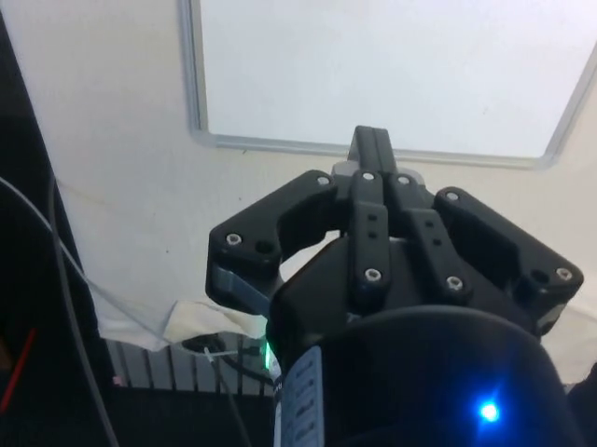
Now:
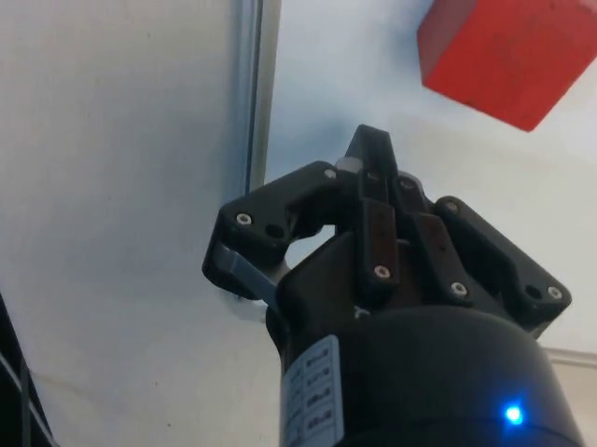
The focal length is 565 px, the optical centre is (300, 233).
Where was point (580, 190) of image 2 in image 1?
[388, 31]
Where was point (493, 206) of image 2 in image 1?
[342, 47]
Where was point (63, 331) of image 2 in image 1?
[89, 173]
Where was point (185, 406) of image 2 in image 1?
[176, 233]
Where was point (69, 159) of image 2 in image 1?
[86, 36]
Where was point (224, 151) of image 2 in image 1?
[177, 22]
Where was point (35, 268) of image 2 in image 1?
[68, 121]
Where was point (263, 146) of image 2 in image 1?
[199, 16]
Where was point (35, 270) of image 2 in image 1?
[68, 123]
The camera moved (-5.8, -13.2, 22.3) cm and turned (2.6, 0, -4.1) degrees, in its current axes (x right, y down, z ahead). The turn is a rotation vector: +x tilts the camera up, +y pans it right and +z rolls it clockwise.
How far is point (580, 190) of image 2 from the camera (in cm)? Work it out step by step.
Same point in image 1: (388, 31)
Lens distortion: small
With the camera's turn undone = (388, 31) rotated by (-2.6, 0, 4.1) degrees = (400, 66)
Disparity in x = 400 - 580 = -180 px
Pixels from centre = 400 - 300 = 100 px
Depth = (focal length · move right - pixels from centre · move ahead) / disparity = (565 · (-5.8) - 100 · 22.3) / (-180) = (-3277 - 2230) / (-180) = -5507 / (-180) = 30.6 cm
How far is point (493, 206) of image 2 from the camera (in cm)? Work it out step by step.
Same point in image 1: (342, 47)
Lens distortion: small
With the camera's turn undone = (342, 47) rotated by (-2.6, 0, 4.1) degrees = (354, 78)
Disparity in x = 354 - 493 = -139 px
Pixels from centre = 354 - 300 = 54 px
Depth = (focal length · move right - pixels from centre · move ahead) / disparity = (565 · (-5.8) - 54 · 22.3) / (-139) = (-3277 - 1204.2) / (-139) = -4481.2 / (-139) = 32.2 cm
